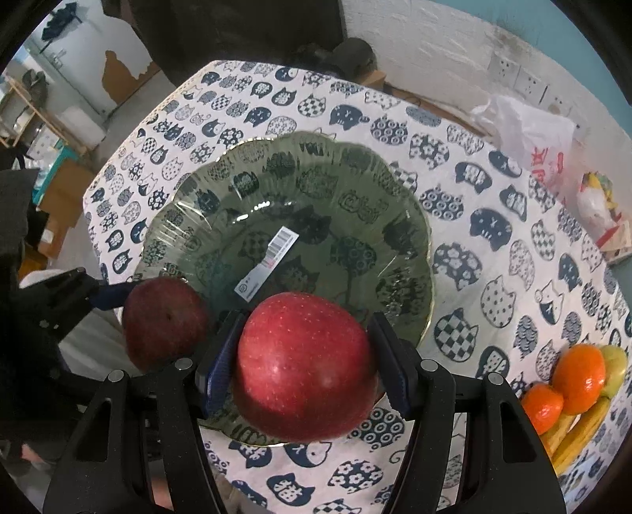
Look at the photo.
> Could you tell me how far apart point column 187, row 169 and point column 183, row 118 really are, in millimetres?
133 mm
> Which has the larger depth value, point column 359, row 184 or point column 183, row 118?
point column 183, row 118
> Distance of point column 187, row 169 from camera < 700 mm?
yes
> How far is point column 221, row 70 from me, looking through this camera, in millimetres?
346 mm
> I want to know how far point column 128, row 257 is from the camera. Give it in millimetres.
247 mm
